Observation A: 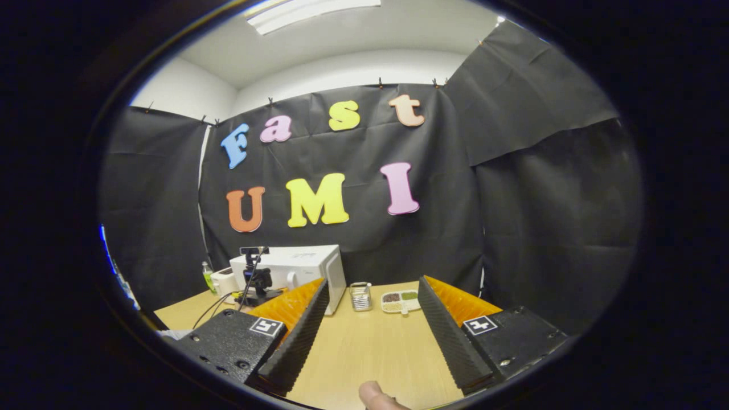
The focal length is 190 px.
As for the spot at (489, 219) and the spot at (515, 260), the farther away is the spot at (489, 219).
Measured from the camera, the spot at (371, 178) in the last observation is 97.7 centimetres away.
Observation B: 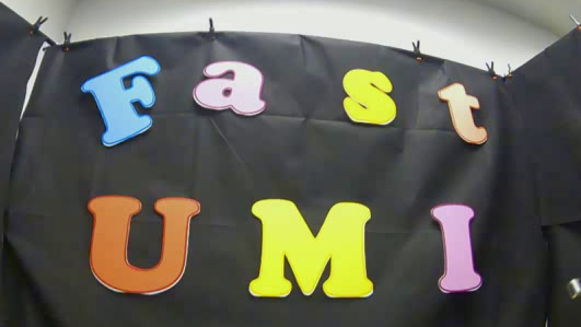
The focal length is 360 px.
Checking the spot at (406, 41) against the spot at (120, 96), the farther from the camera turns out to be the spot at (406, 41).
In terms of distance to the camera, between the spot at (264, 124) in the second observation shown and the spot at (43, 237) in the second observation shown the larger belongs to the spot at (264, 124) in the second observation shown.
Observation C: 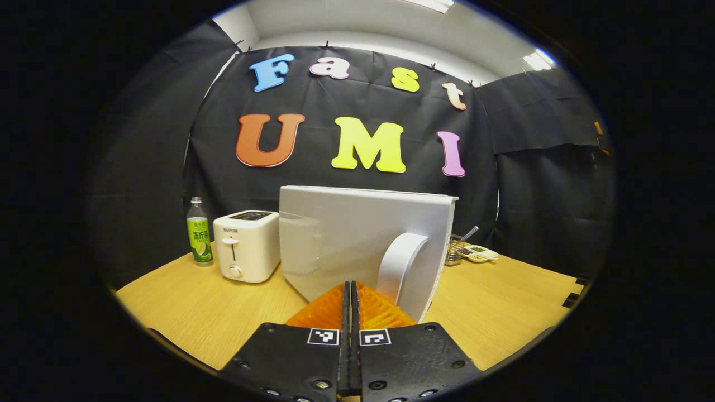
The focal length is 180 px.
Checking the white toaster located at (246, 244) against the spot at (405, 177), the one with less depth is the white toaster located at (246, 244).
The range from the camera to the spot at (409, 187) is 79.2 centimetres.
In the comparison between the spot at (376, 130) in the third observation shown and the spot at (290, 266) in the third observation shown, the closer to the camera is the spot at (290, 266) in the third observation shown.
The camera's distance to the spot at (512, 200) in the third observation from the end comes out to 62.0 centimetres.
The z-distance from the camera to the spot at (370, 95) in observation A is 99.5 centimetres.
